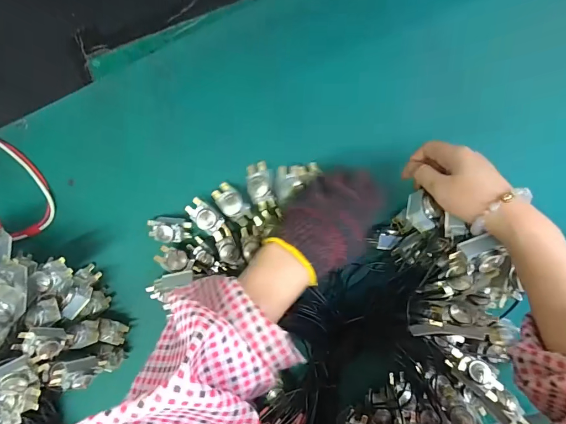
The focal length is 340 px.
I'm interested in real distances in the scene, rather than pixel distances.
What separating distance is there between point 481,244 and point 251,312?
225 mm

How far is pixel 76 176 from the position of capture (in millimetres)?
463

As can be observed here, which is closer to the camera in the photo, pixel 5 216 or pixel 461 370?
pixel 461 370

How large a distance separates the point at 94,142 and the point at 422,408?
0.553 meters

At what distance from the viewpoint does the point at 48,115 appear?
45.0 centimetres

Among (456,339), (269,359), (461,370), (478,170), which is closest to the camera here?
(269,359)

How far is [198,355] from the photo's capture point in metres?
0.222

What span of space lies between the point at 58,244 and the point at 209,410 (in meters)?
0.366

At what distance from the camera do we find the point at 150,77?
0.434 meters

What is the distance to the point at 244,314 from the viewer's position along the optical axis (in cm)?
25.8

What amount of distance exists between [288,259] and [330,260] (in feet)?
0.135

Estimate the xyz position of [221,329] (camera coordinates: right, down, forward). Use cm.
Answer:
(-4.3, 8.1, 23.3)

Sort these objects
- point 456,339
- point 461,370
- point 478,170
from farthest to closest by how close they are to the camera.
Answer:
1. point 456,339
2. point 461,370
3. point 478,170

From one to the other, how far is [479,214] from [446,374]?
242mm

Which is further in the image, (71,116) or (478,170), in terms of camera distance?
(71,116)

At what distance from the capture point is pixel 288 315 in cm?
42.7

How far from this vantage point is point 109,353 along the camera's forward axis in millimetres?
439

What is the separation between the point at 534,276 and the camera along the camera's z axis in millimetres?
281

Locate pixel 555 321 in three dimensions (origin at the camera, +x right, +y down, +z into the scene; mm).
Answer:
(208, 84, 273)

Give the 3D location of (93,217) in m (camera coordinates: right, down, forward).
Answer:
(-0.265, 0.007, 0.462)

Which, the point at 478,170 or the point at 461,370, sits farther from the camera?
the point at 461,370

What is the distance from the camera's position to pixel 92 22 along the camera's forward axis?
443mm

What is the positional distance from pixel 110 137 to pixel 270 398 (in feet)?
1.338
